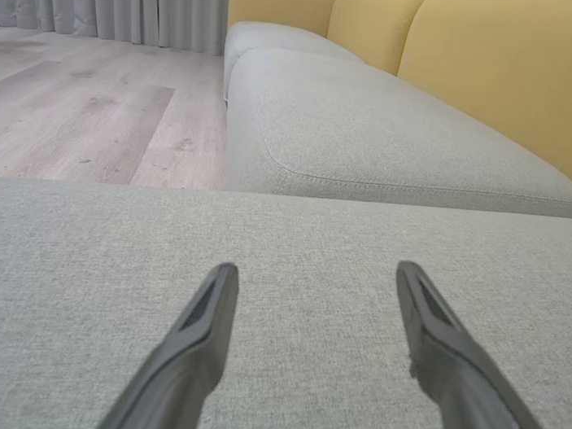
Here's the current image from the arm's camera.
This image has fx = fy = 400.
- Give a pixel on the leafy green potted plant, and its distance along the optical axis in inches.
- The camera can't see the leafy green potted plant from here.
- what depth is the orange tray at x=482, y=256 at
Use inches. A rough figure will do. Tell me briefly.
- I can't see the orange tray here.
